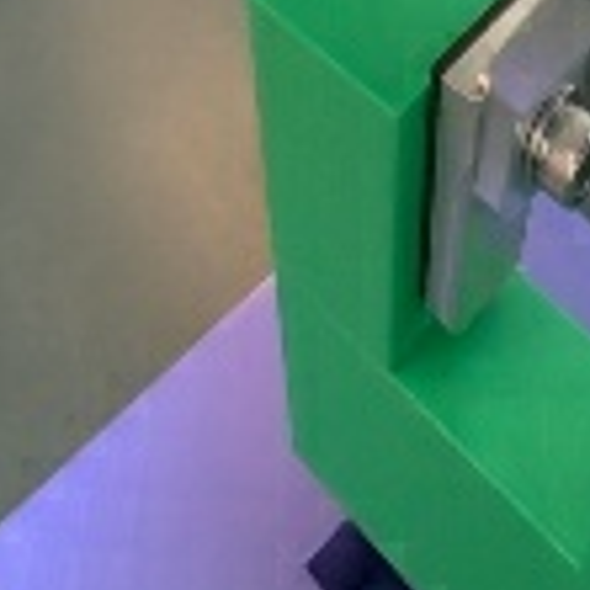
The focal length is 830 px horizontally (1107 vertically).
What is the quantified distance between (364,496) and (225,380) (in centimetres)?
7.5

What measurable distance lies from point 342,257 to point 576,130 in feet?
0.144

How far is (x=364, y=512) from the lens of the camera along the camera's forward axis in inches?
7.33

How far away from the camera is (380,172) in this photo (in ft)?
0.401

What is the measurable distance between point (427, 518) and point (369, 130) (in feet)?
0.230

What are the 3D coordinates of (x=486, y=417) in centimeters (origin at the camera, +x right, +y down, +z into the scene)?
(3.4, 1.6, 14.5)

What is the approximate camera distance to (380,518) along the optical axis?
18.2 centimetres

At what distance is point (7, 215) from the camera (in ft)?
1.144

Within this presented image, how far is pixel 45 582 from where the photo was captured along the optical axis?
0.218 metres

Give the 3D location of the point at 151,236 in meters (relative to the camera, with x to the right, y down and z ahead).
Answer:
(-0.057, -0.017, 0.342)

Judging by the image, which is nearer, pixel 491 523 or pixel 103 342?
pixel 491 523

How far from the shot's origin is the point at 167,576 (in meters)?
0.218

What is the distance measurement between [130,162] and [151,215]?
0.025 meters

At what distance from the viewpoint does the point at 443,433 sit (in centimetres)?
14.5

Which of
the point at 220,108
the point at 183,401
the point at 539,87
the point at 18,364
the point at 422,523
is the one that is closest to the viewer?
the point at 539,87

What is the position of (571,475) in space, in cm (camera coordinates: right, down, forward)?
(4.7, 2.3, 13.7)

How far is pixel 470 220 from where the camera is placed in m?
0.127

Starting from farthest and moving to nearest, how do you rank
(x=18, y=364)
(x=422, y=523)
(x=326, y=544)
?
(x=18, y=364) > (x=326, y=544) > (x=422, y=523)

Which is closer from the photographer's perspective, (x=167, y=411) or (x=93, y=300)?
(x=167, y=411)

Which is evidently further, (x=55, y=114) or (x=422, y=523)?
(x=55, y=114)

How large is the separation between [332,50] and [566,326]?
6.3cm

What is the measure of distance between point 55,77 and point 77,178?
0.049 metres

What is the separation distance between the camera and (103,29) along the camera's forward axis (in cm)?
40.1
